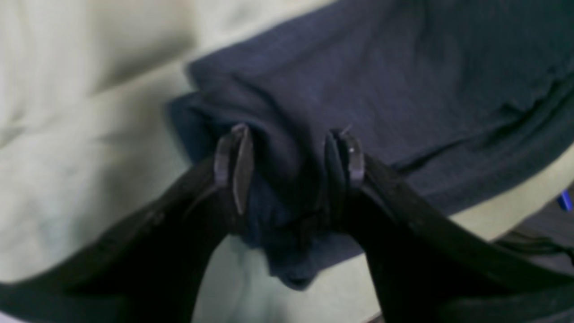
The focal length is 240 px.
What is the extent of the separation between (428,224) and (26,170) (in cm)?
19.3

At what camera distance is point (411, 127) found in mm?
152

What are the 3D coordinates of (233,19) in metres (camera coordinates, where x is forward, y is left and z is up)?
(0.132, 0.032, 0.078)

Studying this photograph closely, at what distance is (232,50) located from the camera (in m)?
0.130

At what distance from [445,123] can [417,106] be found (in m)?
0.023

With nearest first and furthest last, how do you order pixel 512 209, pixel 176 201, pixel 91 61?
pixel 176 201
pixel 91 61
pixel 512 209

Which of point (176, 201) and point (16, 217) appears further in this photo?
point (16, 217)

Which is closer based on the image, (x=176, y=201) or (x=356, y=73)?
(x=176, y=201)

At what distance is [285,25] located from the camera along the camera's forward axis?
5.18 inches

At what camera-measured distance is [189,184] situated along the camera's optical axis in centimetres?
7.7

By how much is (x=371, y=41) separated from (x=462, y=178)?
110 mm

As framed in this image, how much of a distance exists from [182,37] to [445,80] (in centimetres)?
15.8

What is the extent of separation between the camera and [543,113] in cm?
16.9

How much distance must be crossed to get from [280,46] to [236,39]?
0.078 ft

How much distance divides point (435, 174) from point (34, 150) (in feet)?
0.781

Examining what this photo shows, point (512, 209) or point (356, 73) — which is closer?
point (356, 73)

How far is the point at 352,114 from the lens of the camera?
14.4 cm

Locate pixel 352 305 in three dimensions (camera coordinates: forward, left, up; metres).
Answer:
(0.187, -0.046, -0.109)

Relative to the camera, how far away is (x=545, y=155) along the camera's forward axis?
175 millimetres

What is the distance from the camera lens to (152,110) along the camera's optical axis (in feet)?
0.443

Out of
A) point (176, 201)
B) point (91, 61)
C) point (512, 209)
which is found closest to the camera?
point (176, 201)

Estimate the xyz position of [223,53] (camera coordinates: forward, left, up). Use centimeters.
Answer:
(13.0, 3.7, 5.9)

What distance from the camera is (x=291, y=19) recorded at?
0.132 metres
